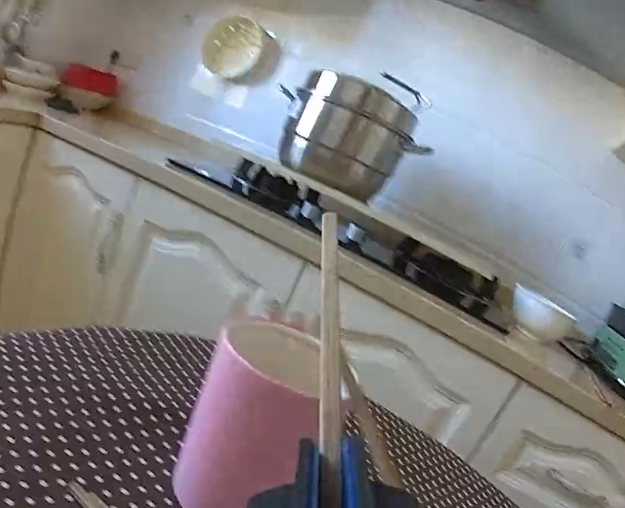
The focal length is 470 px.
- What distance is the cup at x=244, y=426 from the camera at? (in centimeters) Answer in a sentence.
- The cup at x=244, y=426 has a depth from the camera of 22.1 cm.
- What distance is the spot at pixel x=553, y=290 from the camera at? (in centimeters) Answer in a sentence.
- The spot at pixel x=553, y=290 has a depth from the camera of 117.4 cm.
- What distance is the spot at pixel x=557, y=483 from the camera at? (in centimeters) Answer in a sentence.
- The spot at pixel x=557, y=483 has a depth from the camera of 66.1 cm.
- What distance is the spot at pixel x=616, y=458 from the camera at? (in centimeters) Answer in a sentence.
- The spot at pixel x=616, y=458 has a depth from the camera of 62.4 cm.
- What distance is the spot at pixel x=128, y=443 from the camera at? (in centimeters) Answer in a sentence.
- The spot at pixel x=128, y=443 has a depth from the camera of 27.6 cm.
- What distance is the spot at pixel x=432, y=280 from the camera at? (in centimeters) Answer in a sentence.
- The spot at pixel x=432, y=280 has a depth from the camera of 92.4 cm.
